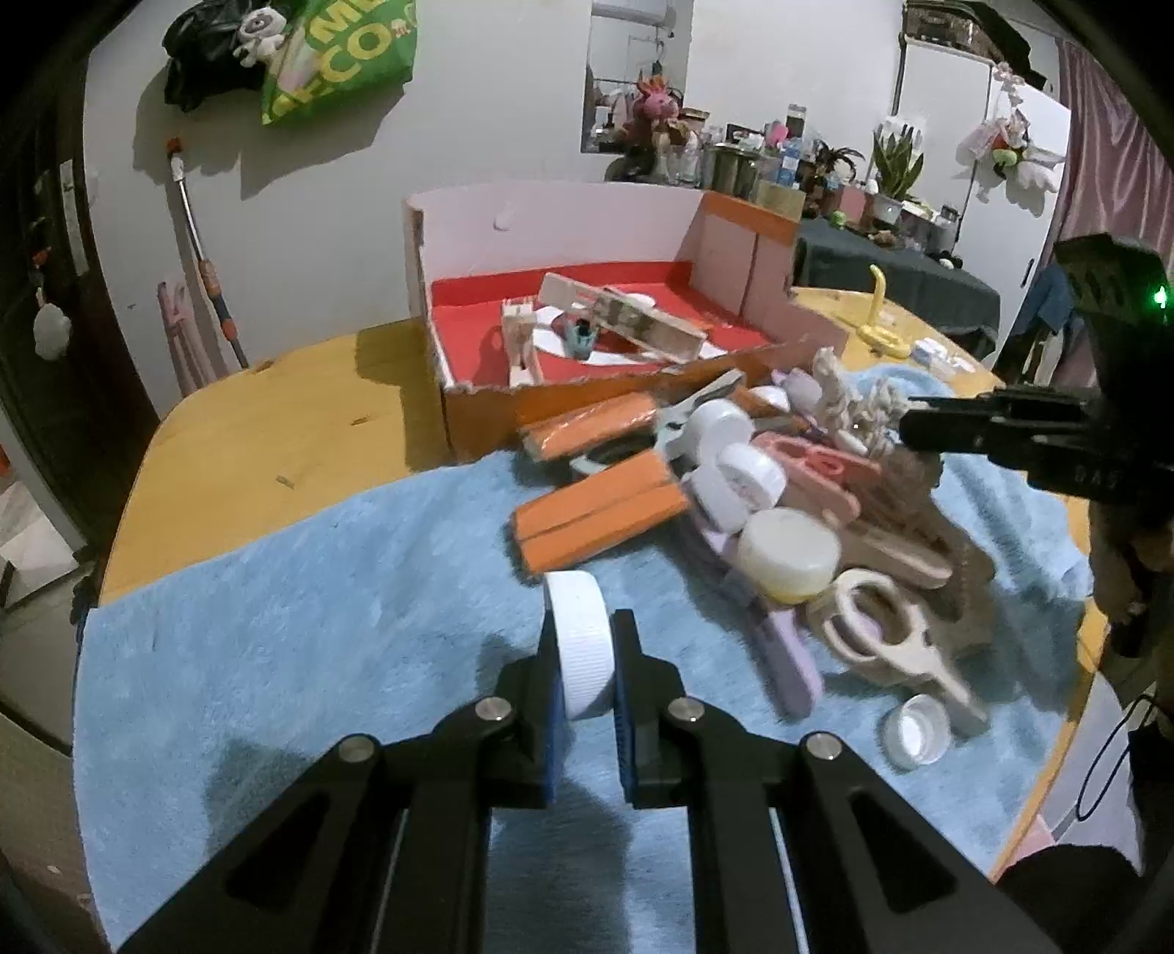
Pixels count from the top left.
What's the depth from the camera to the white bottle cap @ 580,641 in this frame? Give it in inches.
3.8 in.

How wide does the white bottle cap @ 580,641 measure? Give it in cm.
1.3 cm.

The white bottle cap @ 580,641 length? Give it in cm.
3.6 cm.

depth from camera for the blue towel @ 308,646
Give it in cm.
14.8 cm.

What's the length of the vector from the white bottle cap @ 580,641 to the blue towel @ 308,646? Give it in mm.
124 mm.

